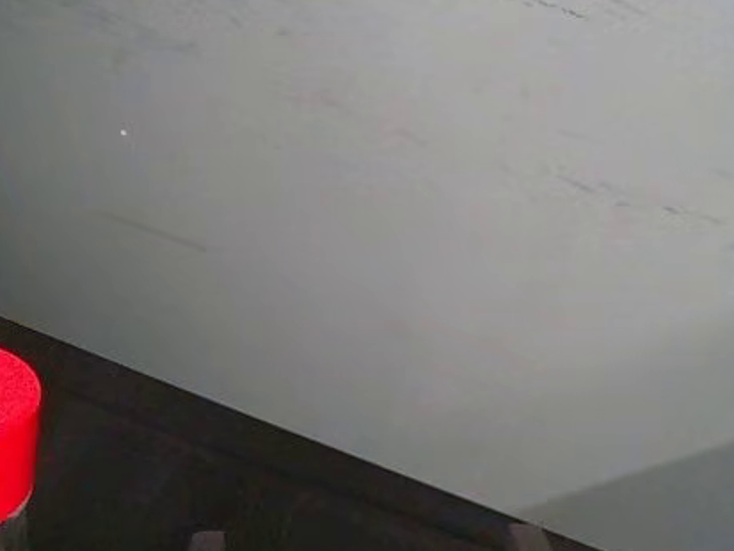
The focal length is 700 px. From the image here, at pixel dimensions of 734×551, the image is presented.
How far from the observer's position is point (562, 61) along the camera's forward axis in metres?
0.59

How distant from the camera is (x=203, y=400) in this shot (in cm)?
40.1

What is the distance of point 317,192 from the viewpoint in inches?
26.04

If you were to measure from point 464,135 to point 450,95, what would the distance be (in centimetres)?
3.7

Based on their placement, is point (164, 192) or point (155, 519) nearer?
point (155, 519)

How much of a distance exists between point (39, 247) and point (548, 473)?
1.927ft

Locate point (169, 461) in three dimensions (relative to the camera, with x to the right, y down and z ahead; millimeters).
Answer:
(-101, 95, 350)

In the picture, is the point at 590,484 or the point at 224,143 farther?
the point at 590,484

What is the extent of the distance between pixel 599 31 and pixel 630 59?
33mm

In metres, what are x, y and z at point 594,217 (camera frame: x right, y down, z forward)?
(0.198, -0.050, 0.628)

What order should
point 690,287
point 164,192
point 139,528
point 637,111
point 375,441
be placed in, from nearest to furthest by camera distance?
1. point 139,528
2. point 637,111
3. point 690,287
4. point 164,192
5. point 375,441

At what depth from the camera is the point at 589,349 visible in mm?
673

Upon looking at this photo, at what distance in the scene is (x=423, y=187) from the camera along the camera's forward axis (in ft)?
2.11

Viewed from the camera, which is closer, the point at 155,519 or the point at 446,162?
the point at 155,519

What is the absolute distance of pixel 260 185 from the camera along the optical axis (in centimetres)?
66.7

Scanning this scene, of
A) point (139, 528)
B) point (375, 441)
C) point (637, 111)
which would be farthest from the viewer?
point (375, 441)

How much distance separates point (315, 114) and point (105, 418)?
1.190 ft

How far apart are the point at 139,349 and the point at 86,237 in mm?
136

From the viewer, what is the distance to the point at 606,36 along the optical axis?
1.887 ft

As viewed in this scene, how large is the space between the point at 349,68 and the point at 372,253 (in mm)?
171

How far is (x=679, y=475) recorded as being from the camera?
703mm

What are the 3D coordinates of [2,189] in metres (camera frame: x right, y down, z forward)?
(-0.384, -0.091, 0.713)

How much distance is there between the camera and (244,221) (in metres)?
0.68
